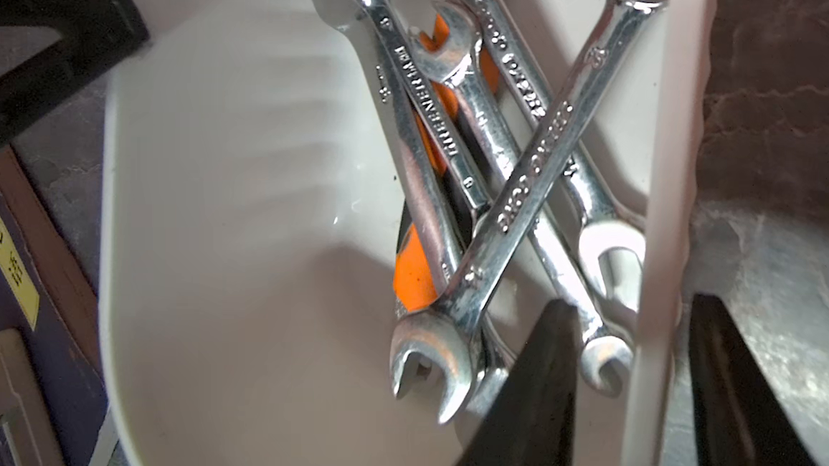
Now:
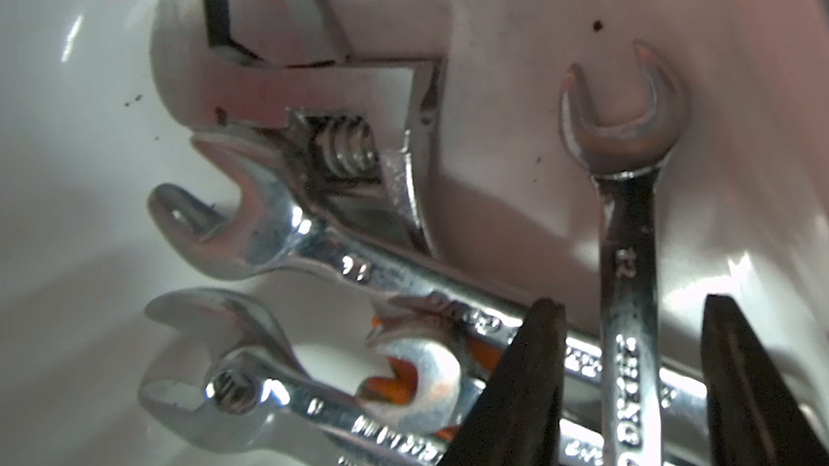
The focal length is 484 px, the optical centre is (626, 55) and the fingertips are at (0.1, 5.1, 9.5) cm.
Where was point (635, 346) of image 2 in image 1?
[572, 113]
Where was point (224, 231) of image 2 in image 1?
out of view
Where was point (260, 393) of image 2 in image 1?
out of view
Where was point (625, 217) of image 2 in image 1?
[613, 31]
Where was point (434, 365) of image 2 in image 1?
[459, 38]
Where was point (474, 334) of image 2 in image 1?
[487, 44]
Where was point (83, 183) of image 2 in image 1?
out of view
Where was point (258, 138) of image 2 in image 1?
out of view
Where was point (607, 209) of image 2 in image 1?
[606, 23]
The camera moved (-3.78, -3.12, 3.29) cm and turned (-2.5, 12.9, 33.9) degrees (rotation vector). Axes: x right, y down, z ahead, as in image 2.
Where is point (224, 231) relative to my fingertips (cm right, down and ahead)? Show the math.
Same point in image 1: out of view, so can't triangulate
Depth ≈ 10.3 cm
Right of the camera ≈ -8.6 cm
Down from the camera ≈ 3.5 cm
Offset = (right, down, depth) - fingertips = (-8.6, 3.5, 10.3) - (0.1, 5.1, 9.5) = (-8.7, -1.6, 0.8) cm
Between the fingers? no
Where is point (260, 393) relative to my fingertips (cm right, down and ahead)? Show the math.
Same point in image 1: out of view, so can't triangulate
Depth ≈ 10.8 cm
Right of the camera ≈ -8.2 cm
Down from the camera ≈ 7.1 cm
Offset = (right, down, depth) - fingertips = (-8.2, 7.1, 10.8) - (0.1, 5.1, 9.5) = (-8.3, 2.0, 1.3) cm
Between the fingers? no
